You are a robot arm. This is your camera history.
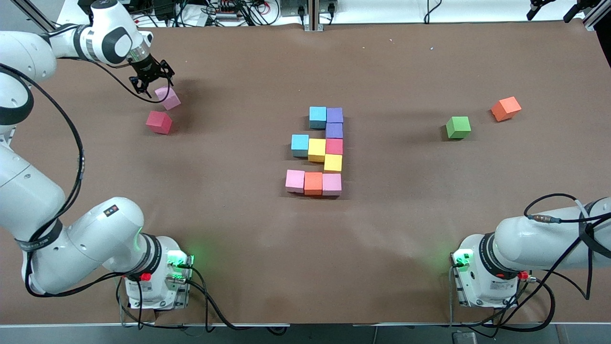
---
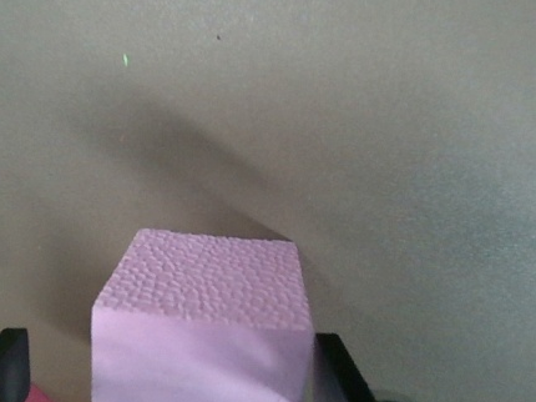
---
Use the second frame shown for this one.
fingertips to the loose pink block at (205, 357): 3.8cm.
